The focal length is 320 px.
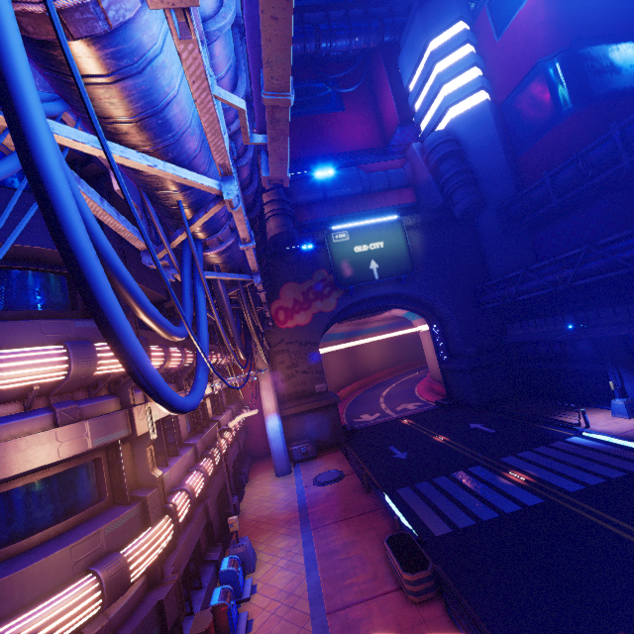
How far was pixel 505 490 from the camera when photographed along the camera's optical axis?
582 inches

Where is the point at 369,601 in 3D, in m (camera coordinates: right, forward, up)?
(1.68, 10.05, -9.03)

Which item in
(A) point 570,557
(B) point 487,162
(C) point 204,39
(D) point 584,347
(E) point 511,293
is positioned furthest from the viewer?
(B) point 487,162

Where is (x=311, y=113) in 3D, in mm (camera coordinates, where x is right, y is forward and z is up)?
(-735, 42750, 27454)

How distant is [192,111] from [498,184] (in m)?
32.9

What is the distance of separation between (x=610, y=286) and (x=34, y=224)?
2862 cm

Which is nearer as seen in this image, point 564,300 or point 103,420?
point 103,420

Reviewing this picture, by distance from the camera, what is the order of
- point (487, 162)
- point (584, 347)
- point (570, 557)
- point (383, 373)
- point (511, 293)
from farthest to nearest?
point (383, 373), point (487, 162), point (511, 293), point (584, 347), point (570, 557)

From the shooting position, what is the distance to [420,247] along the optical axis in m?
30.2

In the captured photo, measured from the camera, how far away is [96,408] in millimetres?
7914

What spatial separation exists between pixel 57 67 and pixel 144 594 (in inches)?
426

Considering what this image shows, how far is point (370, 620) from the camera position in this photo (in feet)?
30.7

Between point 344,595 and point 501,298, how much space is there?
24.7 metres

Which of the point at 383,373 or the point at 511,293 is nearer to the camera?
the point at 511,293

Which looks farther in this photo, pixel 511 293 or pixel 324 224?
pixel 324 224

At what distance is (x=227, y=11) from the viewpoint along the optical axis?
16.2 ft

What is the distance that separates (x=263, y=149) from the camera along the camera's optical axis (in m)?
4.46

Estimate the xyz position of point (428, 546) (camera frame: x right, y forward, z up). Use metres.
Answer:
(4.31, 12.25, -8.86)

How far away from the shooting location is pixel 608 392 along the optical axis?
21.5m

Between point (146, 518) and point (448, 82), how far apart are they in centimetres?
4127

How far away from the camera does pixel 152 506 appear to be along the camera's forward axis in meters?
8.12

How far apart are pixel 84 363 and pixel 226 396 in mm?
19343

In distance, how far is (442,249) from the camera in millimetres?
30484
